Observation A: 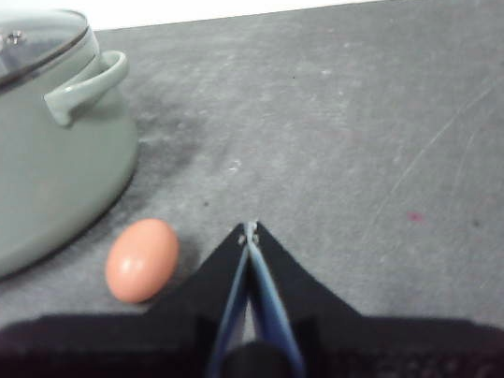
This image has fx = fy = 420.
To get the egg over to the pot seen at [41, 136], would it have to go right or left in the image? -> left
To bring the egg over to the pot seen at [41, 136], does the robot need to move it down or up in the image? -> up
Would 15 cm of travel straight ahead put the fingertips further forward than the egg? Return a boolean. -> true
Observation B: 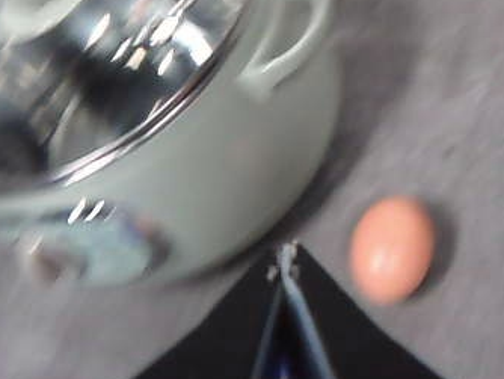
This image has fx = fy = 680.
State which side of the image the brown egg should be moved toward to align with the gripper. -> left
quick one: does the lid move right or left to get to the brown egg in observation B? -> right
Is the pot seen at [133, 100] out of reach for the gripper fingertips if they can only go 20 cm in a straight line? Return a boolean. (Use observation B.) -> true
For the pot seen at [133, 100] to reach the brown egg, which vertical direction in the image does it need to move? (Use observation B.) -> down
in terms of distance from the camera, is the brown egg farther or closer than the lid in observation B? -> closer
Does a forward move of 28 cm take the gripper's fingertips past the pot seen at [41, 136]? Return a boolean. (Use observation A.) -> true
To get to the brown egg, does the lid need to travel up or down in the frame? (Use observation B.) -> down
